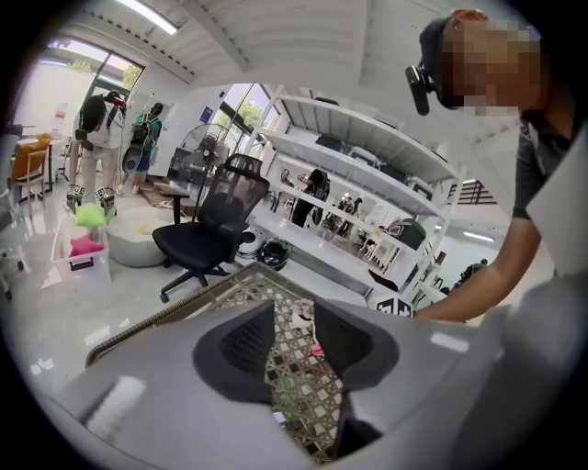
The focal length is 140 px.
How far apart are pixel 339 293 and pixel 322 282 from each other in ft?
0.789

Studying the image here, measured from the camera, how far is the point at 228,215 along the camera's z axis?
104.1cm

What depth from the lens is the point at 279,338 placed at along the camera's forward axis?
0.316 metres

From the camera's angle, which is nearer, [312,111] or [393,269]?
[312,111]

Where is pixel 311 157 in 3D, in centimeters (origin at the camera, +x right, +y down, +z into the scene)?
(16.1, -78.9, 133.0)

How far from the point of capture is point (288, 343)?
31.0 cm

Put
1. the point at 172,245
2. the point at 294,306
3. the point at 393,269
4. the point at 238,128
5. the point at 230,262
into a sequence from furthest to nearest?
the point at 238,128 → the point at 393,269 → the point at 230,262 → the point at 172,245 → the point at 294,306

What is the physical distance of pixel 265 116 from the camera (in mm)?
1091

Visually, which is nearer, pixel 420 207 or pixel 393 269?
pixel 420 207

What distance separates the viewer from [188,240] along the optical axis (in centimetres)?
78.8

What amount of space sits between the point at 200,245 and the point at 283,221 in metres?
0.958

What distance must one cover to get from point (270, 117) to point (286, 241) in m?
6.735

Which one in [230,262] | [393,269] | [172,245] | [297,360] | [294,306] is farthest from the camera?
[393,269]

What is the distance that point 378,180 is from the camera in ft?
3.318

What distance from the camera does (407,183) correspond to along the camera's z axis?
3.503 ft

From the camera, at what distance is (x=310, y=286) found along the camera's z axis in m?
1.435

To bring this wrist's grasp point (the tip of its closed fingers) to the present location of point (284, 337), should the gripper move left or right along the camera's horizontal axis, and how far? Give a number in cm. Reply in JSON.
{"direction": "left", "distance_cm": 4.1}

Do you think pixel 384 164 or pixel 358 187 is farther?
pixel 358 187

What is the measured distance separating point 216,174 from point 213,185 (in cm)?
10.2

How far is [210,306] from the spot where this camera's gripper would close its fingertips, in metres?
0.336

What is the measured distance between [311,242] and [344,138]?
1278 millimetres

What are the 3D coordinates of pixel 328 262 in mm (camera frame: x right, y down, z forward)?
(274, 257, 1153)

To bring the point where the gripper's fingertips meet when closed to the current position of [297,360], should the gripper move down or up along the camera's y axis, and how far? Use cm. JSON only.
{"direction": "down", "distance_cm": 26.2}

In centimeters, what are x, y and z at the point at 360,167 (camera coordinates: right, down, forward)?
(50.1, -51.3, 96.6)

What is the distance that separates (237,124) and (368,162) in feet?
17.592

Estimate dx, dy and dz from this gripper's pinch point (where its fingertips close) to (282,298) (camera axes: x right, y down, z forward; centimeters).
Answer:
(-5.8, 18.5, 36.0)

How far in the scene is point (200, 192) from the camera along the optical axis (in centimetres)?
159.3
